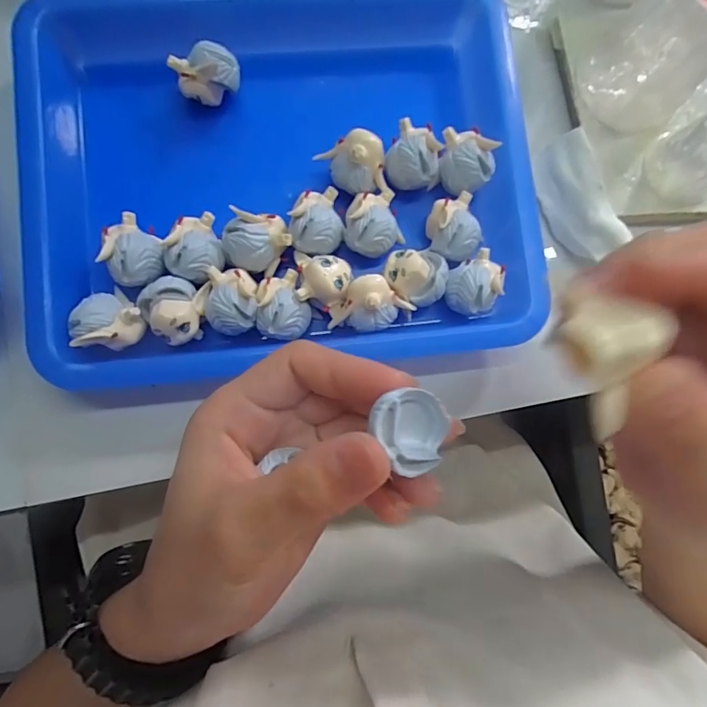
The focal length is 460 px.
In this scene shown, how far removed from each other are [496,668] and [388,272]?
0.514 ft

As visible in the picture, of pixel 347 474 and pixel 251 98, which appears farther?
pixel 251 98

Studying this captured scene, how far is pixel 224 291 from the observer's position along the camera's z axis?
19.4 centimetres

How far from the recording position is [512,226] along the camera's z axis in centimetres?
21.1

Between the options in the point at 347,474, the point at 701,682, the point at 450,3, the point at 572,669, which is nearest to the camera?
the point at 347,474

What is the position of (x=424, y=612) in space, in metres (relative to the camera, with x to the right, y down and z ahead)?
(0.030, 0.109, 0.196)

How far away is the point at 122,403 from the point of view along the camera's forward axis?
0.212 meters

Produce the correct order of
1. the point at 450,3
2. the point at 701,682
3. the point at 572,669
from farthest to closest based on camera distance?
the point at 450,3 > the point at 701,682 > the point at 572,669

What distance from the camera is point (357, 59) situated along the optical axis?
0.234m

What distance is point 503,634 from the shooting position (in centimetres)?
17.9

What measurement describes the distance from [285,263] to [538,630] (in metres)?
0.183

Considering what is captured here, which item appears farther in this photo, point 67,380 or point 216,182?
point 216,182

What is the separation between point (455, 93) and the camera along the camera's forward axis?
0.236 m

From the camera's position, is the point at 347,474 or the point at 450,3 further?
the point at 450,3

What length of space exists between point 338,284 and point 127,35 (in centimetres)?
15.3

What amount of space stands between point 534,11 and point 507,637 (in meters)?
0.299

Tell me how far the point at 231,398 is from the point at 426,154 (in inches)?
5.36

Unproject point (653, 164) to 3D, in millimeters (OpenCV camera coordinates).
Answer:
(147, -93, 228)

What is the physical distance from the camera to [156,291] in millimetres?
192

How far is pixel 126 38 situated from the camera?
8.35 inches

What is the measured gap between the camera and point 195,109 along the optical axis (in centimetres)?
22.2

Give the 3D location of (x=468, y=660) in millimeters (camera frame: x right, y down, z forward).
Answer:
(42, 112, 169)

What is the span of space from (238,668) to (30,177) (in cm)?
21.3
